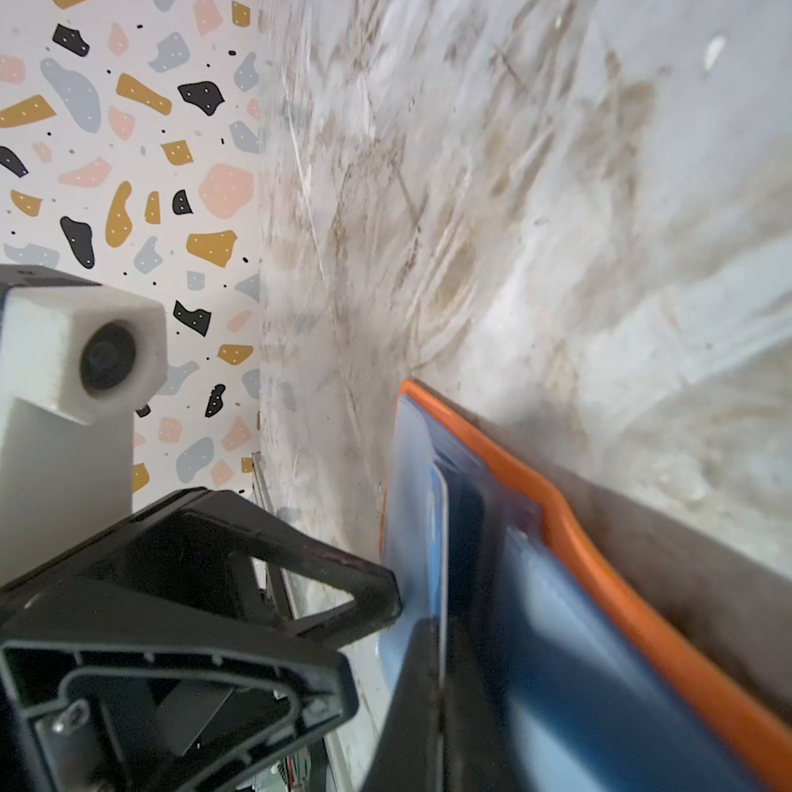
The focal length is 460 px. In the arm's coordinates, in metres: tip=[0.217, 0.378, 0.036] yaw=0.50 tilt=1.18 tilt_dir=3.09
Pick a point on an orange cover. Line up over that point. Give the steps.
Orange cover: at (652, 634)
Going straight down, the gripper lands at: (514, 622)
Gap right in the image ≈ 0.039 m
Gap up in the image ≈ 0.014 m (as if seen from straight overhead; perspective puts the point's pixel below the landing spot)
Image right, in the arm's axes = (cos(yaw), sin(yaw)) = (cos(0.50), sin(0.50)) = (0.878, 0.479)
Image up, in the arm's axes = (-sin(yaw), cos(yaw)) = (-0.479, 0.878)
Move = gap right × image right + gap up × image up = 0.039 × (0.878, 0.479) + 0.014 × (-0.479, 0.878) = (0.028, 0.031) m
Goal = tip + move = (0.217, 0.378) + (0.028, 0.031) = (0.245, 0.409) m
Distance to move = √(0.028² + 0.031²) = 0.042 m
Already lined up (within 0.02 m)? 0.042 ≥ 0.02, so no
